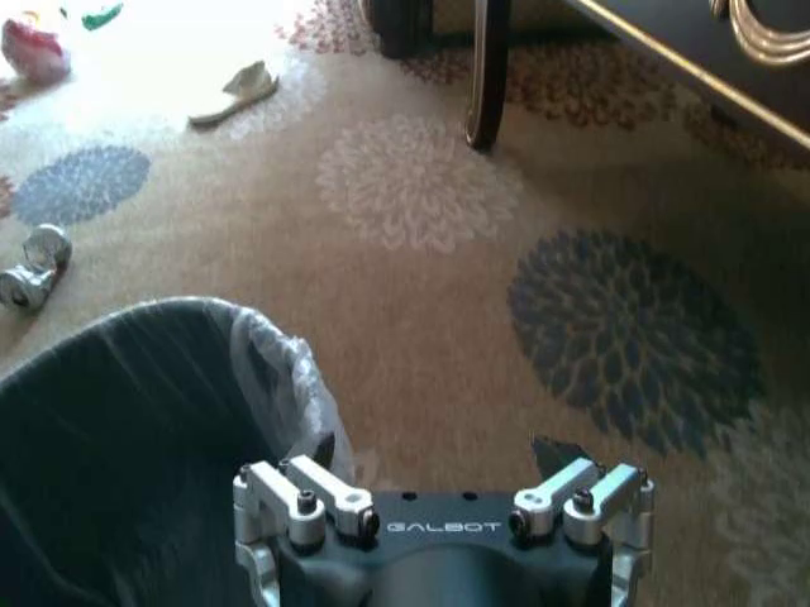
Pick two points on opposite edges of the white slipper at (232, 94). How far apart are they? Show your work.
True size ≈ 22.9 cm
Opposite edges: (189, 116), (270, 75)
Apparent size = √((270 − 189)² + (116 − 75)²) = 91 px
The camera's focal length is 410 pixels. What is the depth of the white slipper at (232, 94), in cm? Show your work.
Distance = focal length × true size / apparent size = 410 × 22.9 / 91 = 103.2 cm
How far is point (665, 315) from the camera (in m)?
0.627
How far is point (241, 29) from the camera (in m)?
1.411
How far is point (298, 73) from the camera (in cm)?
118.9
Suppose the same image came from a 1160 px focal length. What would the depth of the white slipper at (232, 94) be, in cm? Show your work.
Distance = focal length × true size / apparent size = 1160 × 22.9 / 91 = 291.9 cm
